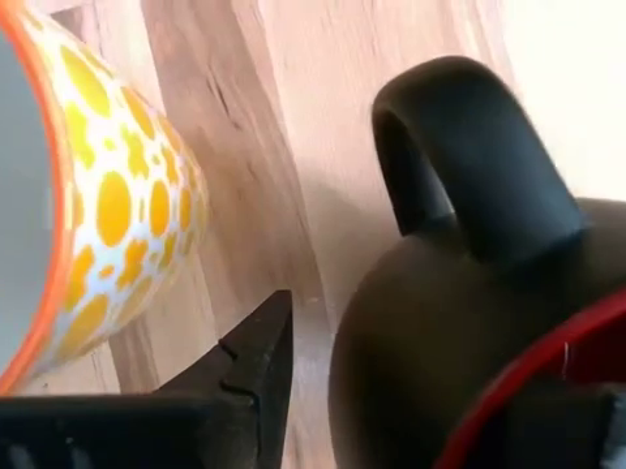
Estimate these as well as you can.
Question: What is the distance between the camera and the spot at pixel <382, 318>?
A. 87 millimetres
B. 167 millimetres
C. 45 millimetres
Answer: A. 87 millimetres

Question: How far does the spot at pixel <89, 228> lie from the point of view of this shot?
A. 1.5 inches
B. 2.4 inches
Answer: B. 2.4 inches

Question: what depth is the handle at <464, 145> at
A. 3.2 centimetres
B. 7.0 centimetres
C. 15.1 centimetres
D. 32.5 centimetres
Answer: B. 7.0 centimetres

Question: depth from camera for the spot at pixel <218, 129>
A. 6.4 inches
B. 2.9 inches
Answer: A. 6.4 inches

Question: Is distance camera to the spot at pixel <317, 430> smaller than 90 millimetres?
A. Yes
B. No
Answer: B. No

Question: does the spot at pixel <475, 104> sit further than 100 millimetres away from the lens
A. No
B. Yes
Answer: A. No

